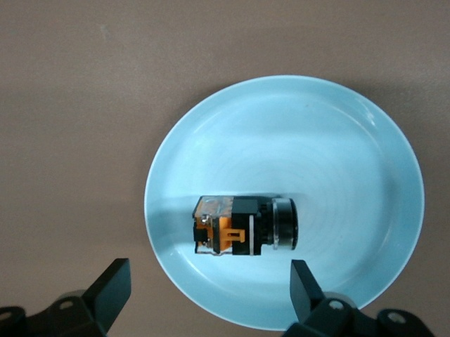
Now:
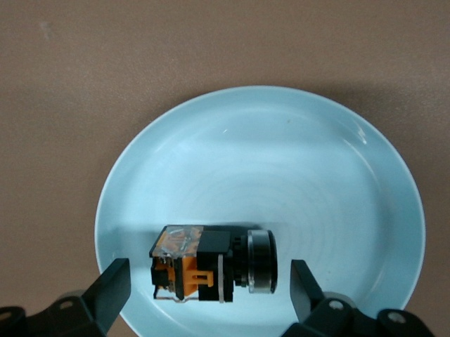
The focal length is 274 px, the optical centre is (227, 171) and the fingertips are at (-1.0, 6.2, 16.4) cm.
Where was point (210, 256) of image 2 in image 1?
[243, 216]
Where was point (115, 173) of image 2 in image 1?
[162, 151]
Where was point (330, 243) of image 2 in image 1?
[343, 211]
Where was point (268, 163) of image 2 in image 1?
[289, 142]
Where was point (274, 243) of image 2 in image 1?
[295, 208]
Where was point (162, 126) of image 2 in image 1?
[199, 111]
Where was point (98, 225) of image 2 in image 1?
[147, 196]
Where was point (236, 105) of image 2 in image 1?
[263, 92]
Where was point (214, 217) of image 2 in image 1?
[242, 188]
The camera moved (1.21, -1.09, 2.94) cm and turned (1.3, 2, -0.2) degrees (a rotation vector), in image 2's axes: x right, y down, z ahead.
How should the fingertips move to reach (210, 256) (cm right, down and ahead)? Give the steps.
Match in image 1: (243, 216)
Lens distortion: small
With the camera's turn undone = (243, 216) rotated by (-1.3, -2, 0.2) degrees = (233, 222)
Disparity in y = 222 - 256 = -34 px
Pixels from centre = 222 - 171 = 51 px
Depth = (focal length * move down - pixels from centre * move ahead) / disparity = (274 * (-1.09) - 51 * 2.94) / (-34) = (-298.66 - 149.94) / (-34) = -448.6 / (-34) = 13.2 cm
Right of the camera = (x - centre x) * depth / focal length = (210 - 227) * 13.2 / 274 = -0.8 cm
Down from the camera = (y - centre y) * depth / focal length = (256 - 171) * 13.2 / 274 = 4.1 cm
From the fingertips = (right, down, depth) - fingertips = (-0.8, 4.1, 13.2) - (-1.0, 6.2, 16.4) = (0.2, -2.1, -3.2) cm
If I closed now, would that point be between the fingertips? no
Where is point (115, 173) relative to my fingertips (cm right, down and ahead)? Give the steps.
Match in image 1: (162, 151)
Lens distortion: small
With the camera's turn undone = (162, 151) rotated by (-1.3, -2, 0.2) degrees = (152, 157)
Disparity in x = 152 - 115 = 37 px
Pixels from centre = 152 - 227 = -75 px
Depth = (focal length * move right - pixels from centre * move ahead) / disparity = (274 * 1.21 - (-75) * 2.94) / 37 = (331.54 - (-220.5)) / 37 = 552.04 / 37 = 14.9 cm
Right of the camera = (x - centre x) * depth / focal length = (115 - 227) * 14.9 / 274 = -6.1 cm
Down from the camera = (y - centre y) * depth / focal length = (173 - 171) * 14.9 / 274 = 0.1 cm
From the fingertips = (right, down, depth) - fingertips = (-6.1, 0.1, 14.9) - (-1.0, 6.2, 16.4) = (-5.1, -6.1, -1.5) cm
If I closed now, would that point be between the fingertips? no
